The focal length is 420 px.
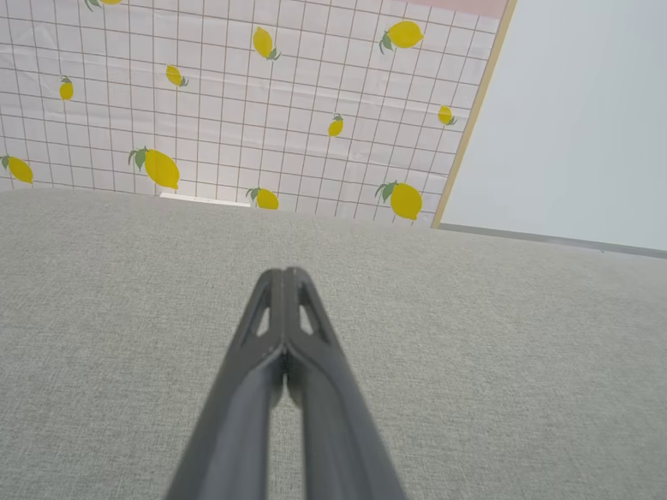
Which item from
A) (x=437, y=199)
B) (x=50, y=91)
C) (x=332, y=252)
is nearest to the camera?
(x=332, y=252)

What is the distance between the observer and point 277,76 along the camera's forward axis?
2.825ft

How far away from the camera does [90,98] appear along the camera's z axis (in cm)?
82.4

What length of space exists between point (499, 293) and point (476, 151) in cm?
85.8

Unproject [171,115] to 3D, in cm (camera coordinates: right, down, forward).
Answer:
(-34.9, -29.6, 86.7)

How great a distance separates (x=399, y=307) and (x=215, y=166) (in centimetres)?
71.4

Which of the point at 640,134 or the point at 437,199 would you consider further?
the point at 640,134

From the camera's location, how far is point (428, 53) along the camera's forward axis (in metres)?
0.884

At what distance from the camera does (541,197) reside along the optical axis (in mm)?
1277

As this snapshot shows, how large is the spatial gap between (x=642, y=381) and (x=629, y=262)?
11.32 inches

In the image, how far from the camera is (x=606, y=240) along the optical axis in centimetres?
138.2

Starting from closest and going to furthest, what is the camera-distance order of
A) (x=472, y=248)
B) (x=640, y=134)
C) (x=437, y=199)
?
(x=472, y=248) → (x=437, y=199) → (x=640, y=134)

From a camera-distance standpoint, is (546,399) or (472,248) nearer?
(546,399)

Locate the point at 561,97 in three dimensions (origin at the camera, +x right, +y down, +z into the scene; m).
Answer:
(0.570, -0.387, 1.135)

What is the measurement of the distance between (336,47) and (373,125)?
0.181 metres

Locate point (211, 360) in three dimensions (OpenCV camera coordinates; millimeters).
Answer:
(-78, 71, 260)

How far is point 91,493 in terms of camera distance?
7.16 inches

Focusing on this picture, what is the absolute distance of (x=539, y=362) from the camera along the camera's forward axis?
1.080 ft

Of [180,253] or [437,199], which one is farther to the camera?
[437,199]

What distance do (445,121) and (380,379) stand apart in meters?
0.801

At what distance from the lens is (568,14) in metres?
1.036

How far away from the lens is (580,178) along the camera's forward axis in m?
1.262

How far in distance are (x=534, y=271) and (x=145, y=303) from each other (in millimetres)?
389
